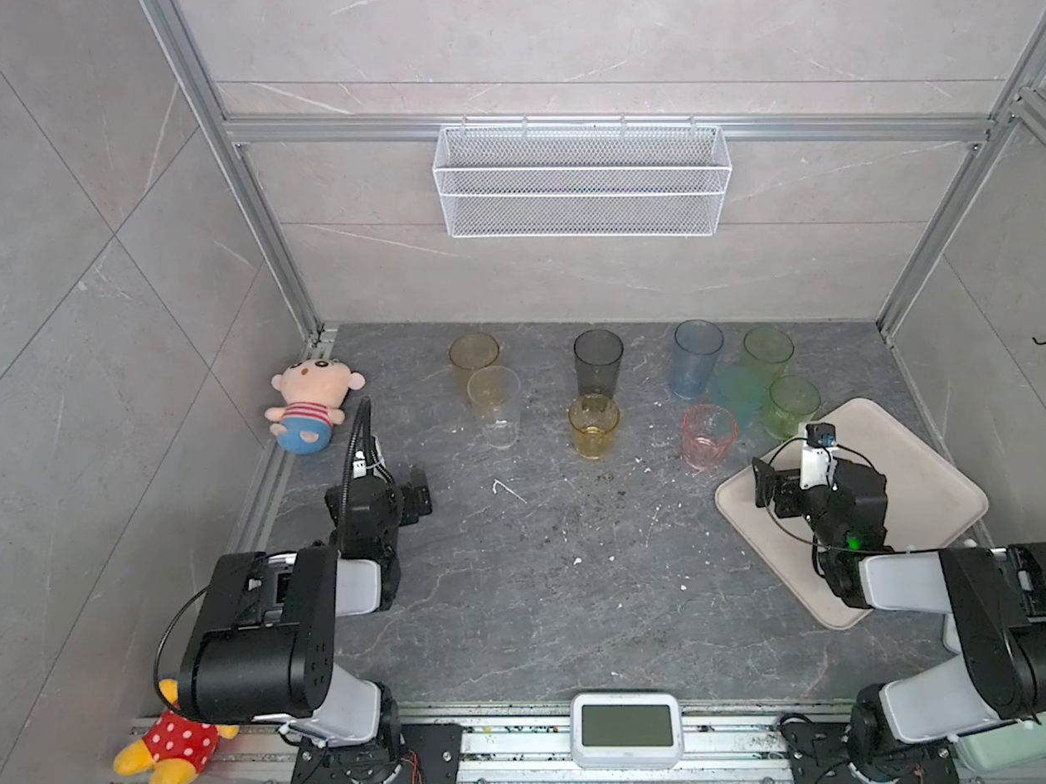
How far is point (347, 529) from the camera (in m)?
0.723
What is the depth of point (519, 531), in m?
0.948
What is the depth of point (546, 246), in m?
1.133
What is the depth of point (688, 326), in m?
1.045
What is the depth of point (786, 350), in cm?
101.9
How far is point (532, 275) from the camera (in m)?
1.186
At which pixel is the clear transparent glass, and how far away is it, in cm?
(493, 390), 102.8 cm
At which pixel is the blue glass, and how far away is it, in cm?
(698, 343), 102.3 cm
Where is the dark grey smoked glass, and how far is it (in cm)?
(597, 353), 100.2 cm
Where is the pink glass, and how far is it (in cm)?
(707, 433), 106.1 cm
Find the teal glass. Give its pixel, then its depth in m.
(741, 387), 1.048 m
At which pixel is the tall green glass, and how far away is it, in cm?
(771, 354), 100.3 cm
